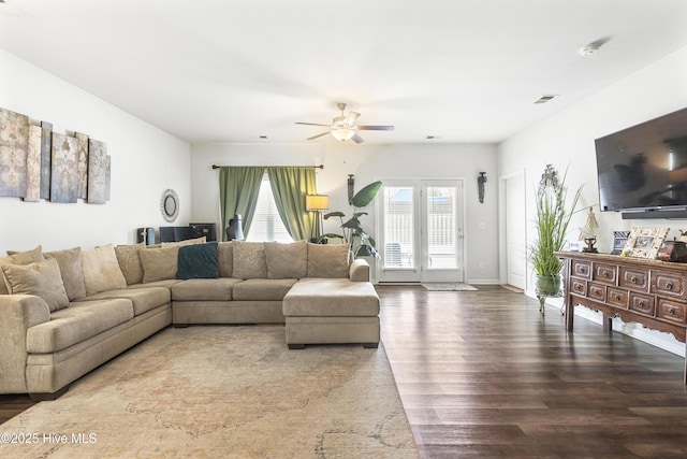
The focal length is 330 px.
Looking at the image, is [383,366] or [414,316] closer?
[383,366]

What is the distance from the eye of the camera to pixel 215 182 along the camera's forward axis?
630 cm

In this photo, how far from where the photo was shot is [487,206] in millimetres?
6367

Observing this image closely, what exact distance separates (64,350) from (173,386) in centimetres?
79

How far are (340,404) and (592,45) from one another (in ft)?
11.6

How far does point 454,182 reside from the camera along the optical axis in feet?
21.0

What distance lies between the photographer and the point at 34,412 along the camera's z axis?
81.4 inches

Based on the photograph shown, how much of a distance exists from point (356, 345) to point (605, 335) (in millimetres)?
2624

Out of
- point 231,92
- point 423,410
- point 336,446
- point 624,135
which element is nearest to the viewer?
point 336,446

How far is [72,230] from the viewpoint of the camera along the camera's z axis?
3600mm

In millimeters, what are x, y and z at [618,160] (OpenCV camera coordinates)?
(2768, -691, 3289)

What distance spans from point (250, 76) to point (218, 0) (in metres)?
1.17

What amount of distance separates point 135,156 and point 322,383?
4282 millimetres

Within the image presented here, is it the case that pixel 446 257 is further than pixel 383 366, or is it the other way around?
pixel 446 257

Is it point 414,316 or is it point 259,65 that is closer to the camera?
point 259,65

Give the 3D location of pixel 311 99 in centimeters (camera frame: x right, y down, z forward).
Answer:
(-39, -158, 398)

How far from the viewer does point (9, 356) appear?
7.20 ft

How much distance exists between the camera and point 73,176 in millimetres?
3574

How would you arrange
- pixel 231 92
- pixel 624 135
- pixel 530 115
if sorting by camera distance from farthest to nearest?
1. pixel 530 115
2. pixel 231 92
3. pixel 624 135

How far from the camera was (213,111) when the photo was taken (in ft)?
14.6

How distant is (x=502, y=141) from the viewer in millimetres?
6176

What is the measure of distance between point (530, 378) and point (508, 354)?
473mm

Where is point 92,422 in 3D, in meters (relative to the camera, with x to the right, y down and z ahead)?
(-1.49, 1.15, 1.95)
